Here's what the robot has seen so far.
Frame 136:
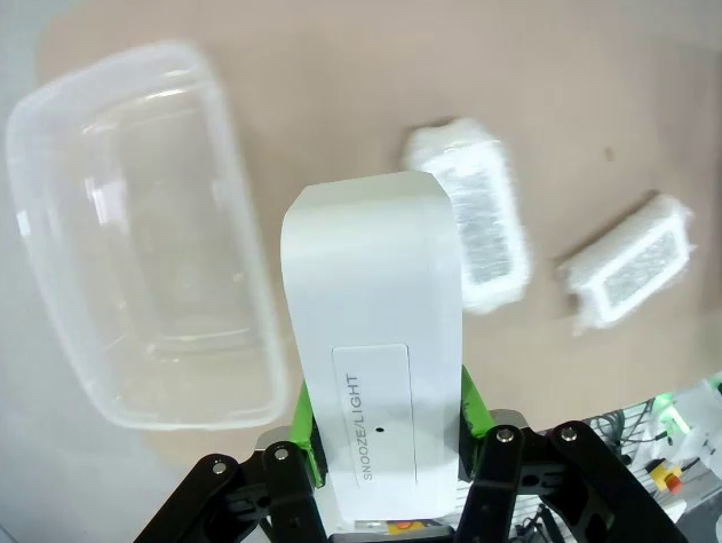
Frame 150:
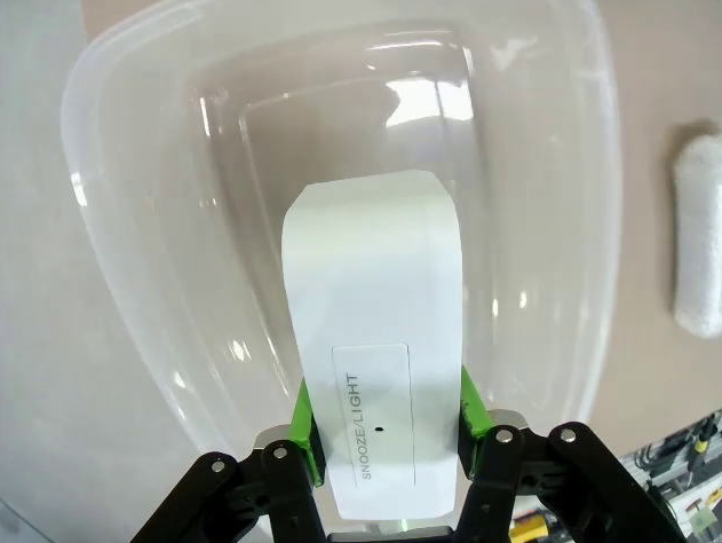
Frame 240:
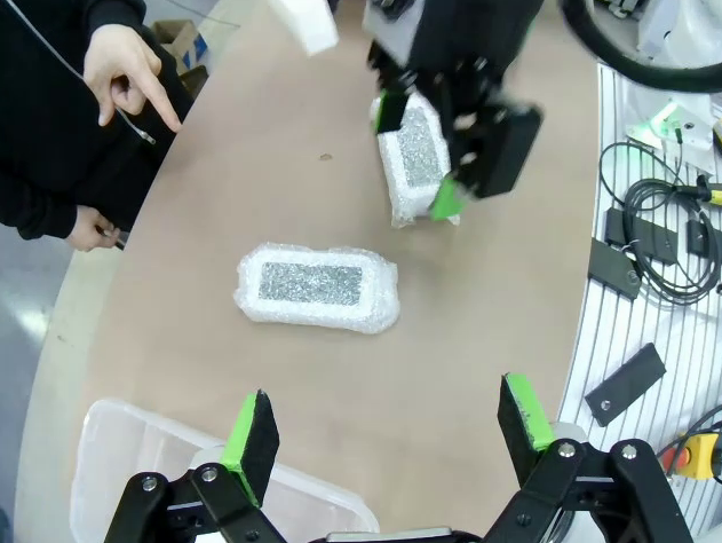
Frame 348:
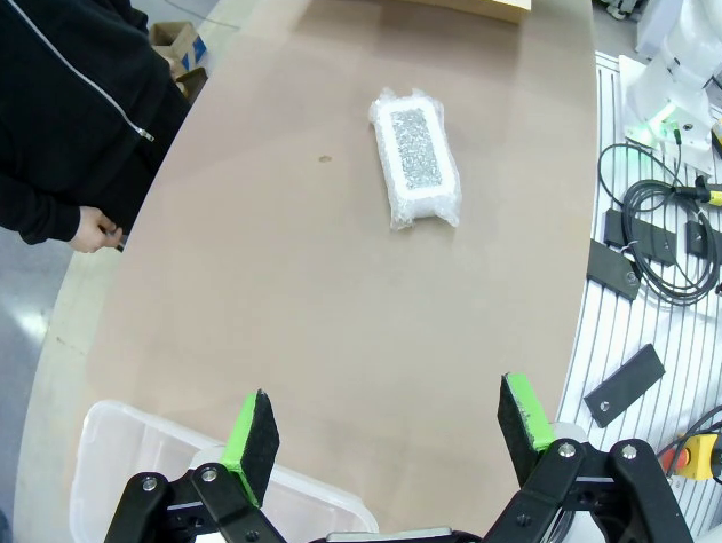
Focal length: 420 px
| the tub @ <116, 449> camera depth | 40 cm |
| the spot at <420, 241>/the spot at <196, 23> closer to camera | the spot at <420, 241> |
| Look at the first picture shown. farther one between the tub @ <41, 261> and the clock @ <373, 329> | the tub |
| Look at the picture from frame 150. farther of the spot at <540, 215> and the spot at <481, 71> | the spot at <540, 215> |
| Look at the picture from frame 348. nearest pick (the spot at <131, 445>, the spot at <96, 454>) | the spot at <96, 454> |
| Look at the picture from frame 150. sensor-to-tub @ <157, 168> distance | 21 cm |
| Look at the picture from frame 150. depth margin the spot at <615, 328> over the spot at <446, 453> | 18 cm |
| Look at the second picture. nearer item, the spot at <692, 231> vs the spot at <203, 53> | the spot at <203, 53> |
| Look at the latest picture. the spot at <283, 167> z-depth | 53 cm |
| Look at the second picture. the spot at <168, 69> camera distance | 19 cm |
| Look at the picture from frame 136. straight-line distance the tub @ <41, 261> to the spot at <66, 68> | 21 cm |
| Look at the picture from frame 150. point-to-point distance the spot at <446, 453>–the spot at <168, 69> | 22 cm |
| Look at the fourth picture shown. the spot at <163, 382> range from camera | 47 cm |
